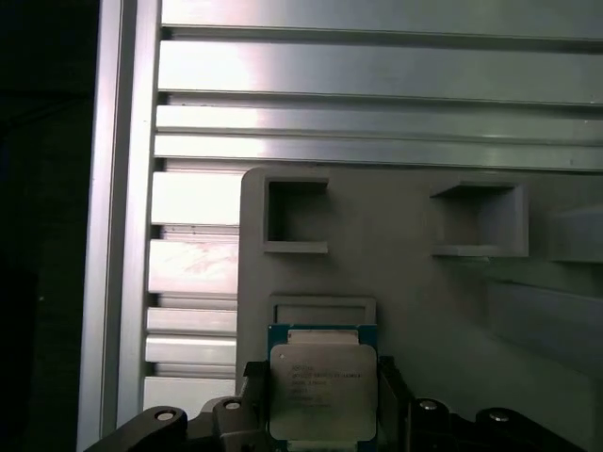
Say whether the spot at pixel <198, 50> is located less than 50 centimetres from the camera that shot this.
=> yes
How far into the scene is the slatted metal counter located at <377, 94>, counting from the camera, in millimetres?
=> 222 millimetres
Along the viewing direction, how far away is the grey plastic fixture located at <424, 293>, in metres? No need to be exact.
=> 0.21 metres
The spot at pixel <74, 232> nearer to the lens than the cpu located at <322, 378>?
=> no
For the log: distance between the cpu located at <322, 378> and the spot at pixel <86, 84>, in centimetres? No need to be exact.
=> 120 centimetres
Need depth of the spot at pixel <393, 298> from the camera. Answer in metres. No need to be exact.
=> 0.21 metres
